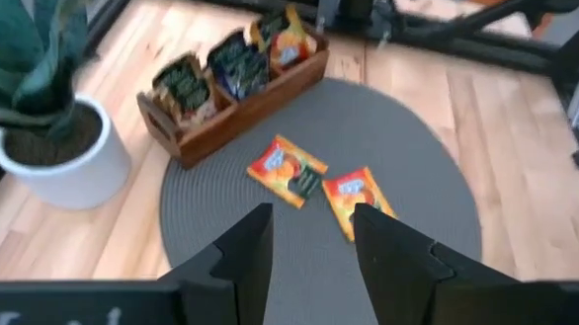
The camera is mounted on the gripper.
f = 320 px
How far are the surface at column 305, row 272 and the surface at column 285, row 172 from each other? In cm, please. Digits only.
11.4
How far are the surface at column 353, row 197 and the surface at column 74, row 243 from each other? In cm, please. Digits only.
29.2
How far are the surface at column 288, row 314 and the surface at column 220, row 125 from each other? In cm, please. Digits only.
20.7
